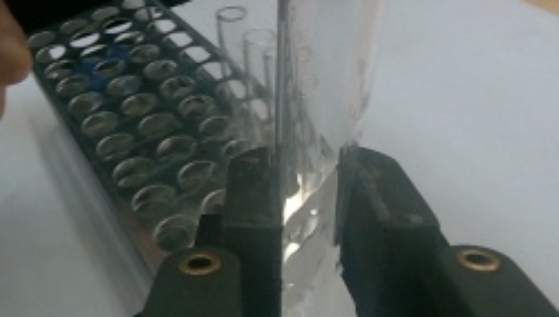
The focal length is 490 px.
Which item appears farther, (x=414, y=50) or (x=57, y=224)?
(x=414, y=50)

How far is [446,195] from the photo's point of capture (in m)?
0.297

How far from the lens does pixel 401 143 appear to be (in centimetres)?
33.2

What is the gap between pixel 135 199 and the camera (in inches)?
8.52

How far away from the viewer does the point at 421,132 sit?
33.9 cm

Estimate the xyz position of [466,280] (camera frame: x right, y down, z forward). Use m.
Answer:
(0.027, 0.018, 0.069)

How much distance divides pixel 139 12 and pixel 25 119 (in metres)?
0.136

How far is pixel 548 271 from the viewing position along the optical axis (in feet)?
0.826

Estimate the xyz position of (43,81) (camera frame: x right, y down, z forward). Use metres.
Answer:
(-0.141, -0.046, 0.293)

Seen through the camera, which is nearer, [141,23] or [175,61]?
[175,61]

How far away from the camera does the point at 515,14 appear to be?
17.30 inches

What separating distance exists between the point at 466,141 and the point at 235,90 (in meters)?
0.163

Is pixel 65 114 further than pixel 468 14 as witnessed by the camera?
No

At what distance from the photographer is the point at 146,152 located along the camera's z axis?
238mm

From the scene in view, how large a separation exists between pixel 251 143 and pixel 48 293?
148 millimetres

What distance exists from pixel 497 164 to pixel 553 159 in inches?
1.39

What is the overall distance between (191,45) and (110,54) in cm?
5.1

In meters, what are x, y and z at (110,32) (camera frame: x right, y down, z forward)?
(-0.112, -0.083, 0.327)

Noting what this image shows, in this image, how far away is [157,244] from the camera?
0.197 meters

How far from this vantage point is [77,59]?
1.003 ft

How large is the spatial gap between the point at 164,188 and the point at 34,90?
0.869 feet

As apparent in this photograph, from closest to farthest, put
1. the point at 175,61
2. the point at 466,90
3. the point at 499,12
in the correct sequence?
1. the point at 175,61
2. the point at 466,90
3. the point at 499,12

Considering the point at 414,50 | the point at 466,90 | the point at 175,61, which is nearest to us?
the point at 175,61
